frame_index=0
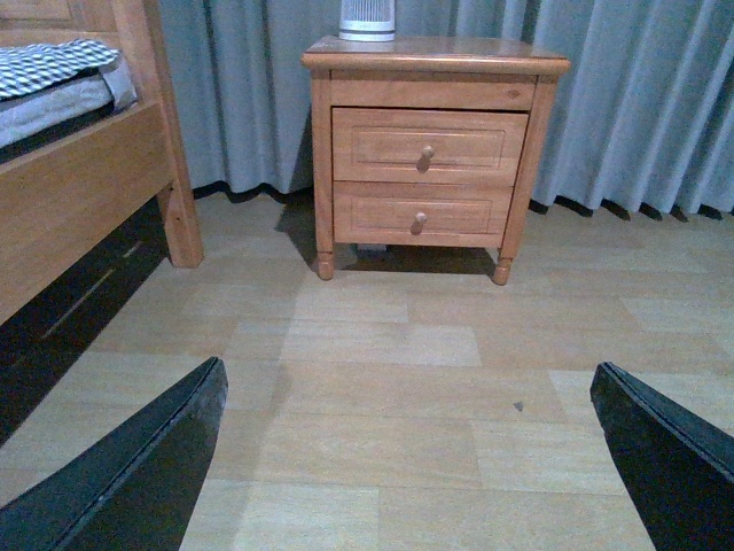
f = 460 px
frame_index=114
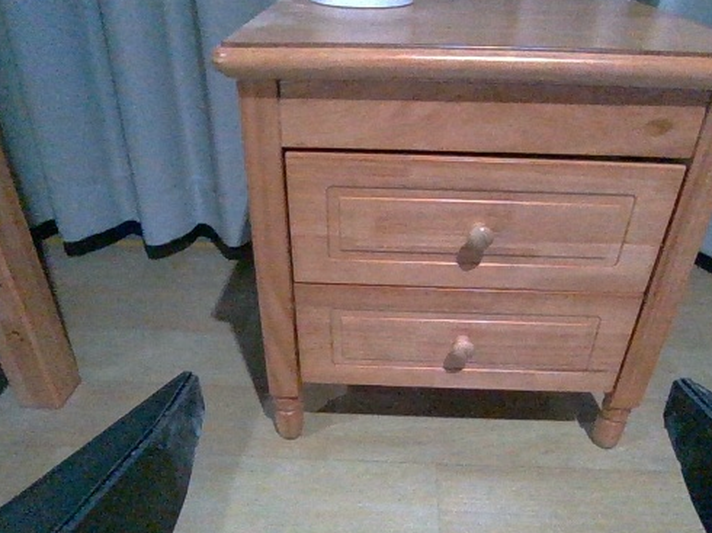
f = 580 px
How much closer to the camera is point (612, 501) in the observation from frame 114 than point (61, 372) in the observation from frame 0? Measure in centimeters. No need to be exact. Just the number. 12
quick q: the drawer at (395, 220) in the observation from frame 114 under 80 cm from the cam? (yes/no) yes
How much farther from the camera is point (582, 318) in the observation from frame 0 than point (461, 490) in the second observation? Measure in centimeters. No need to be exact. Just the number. 30
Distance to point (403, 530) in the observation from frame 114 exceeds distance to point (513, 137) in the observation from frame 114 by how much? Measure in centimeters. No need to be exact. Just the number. 14
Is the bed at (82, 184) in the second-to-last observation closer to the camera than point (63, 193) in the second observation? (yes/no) yes
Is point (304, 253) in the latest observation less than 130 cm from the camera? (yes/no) yes
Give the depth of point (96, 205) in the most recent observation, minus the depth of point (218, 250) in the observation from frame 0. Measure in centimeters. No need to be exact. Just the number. -16
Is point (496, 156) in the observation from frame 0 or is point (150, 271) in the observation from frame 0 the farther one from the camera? point (150, 271) in the observation from frame 0
